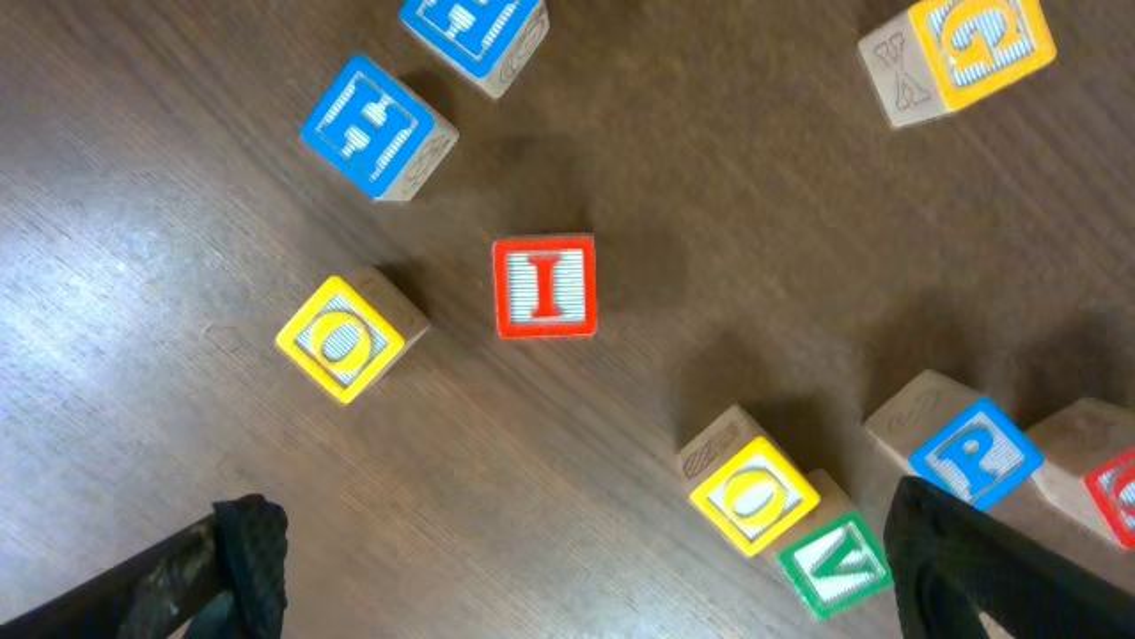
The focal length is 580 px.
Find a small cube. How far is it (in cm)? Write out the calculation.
Pixel: (545, 291)
Edge pixels: (543, 236), (547, 337)
Apparent span = √((547 − 543)² + (337 − 236)²) = 101 px
True span ≈ 3.0 cm
Depth = focal length × true span ÷ apparent span = 580 × 3.0 ÷ 101 = 17.2 cm
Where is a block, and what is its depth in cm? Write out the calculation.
Pixel: (376, 132)
Edge pixels: (345, 174), (411, 91)
Apparent span = √((411 − 345)² + (174 − 91)²) = 106 px
True span ≈ 3.1 cm
Depth = focal length × true span ÷ apparent span = 580 × 3.1 ÷ 106 = 17.0 cm
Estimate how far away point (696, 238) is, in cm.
19.6
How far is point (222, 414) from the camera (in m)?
0.22
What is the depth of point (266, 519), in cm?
8.7
